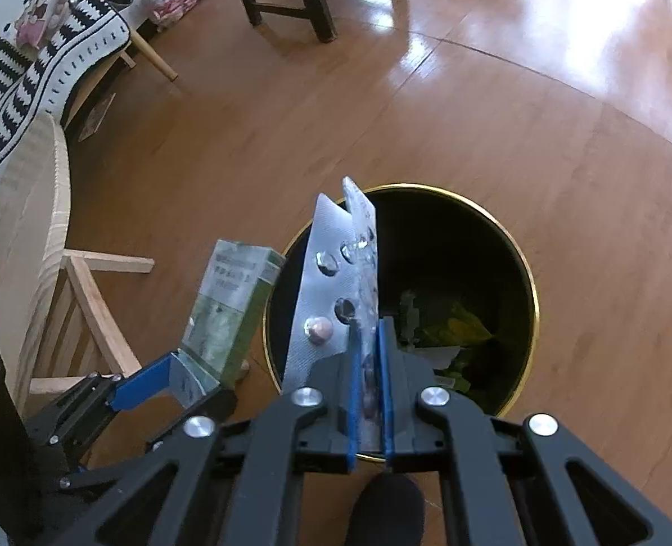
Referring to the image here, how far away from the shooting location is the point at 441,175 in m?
0.575

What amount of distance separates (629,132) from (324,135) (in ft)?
2.139

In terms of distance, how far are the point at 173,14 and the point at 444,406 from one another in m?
1.923

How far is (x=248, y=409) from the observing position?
58.8 centimetres

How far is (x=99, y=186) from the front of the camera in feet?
3.345

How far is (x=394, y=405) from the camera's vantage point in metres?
0.077

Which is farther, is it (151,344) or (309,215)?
(151,344)

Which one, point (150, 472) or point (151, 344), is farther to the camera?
point (151, 344)

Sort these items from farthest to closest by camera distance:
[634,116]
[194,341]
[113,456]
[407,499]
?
[113,456], [634,116], [407,499], [194,341]

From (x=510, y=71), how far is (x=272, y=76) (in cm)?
60.7

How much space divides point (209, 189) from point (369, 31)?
58.2 centimetres

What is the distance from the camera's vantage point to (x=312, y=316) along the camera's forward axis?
0.416 ft

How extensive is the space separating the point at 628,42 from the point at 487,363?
0.892m

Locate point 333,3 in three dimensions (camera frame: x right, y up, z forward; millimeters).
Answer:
(-33, 836, 836)

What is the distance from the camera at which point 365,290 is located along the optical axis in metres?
0.131

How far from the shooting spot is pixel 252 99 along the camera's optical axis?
80.7 centimetres

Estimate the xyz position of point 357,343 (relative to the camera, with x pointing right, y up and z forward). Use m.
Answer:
(0.007, -0.022, 0.107)

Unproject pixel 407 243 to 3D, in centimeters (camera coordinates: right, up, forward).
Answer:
(8.9, 3.7, 41.8)

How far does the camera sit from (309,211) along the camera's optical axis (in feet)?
2.127

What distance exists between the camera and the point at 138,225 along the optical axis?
0.846 meters

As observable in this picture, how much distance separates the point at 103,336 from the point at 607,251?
834mm

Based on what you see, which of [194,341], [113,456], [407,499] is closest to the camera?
[194,341]

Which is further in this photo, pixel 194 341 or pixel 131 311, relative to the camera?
pixel 131 311
